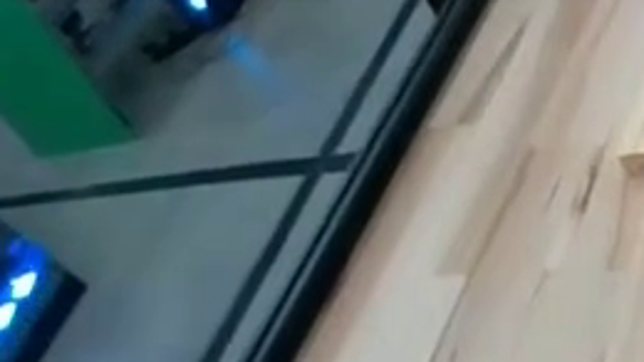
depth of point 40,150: 359 centimetres.
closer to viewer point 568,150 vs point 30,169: Point 568,150.
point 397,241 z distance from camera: 47 centimetres.
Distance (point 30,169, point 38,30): 76 centimetres.
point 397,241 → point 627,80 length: 16 centimetres.
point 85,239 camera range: 297 centimetres.
